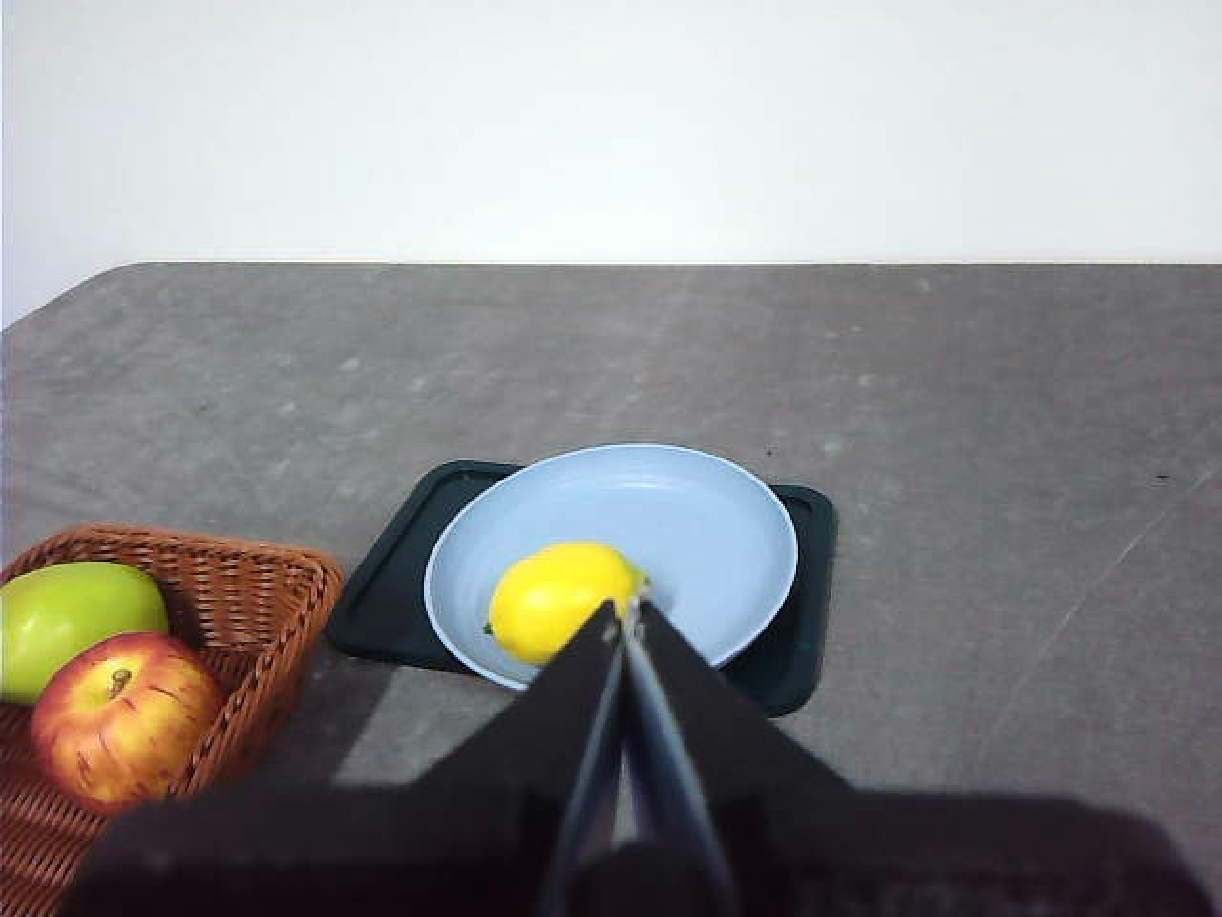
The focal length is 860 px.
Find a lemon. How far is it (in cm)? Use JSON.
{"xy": [548, 593], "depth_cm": 40.3}
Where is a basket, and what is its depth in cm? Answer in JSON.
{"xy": [249, 602], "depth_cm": 45.4}
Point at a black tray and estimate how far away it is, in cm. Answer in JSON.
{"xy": [379, 621], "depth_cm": 47.4}
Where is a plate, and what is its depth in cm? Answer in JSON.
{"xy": [711, 535], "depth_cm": 49.1}
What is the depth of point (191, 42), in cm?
80.6
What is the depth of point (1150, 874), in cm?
5.3
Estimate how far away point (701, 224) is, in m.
0.792
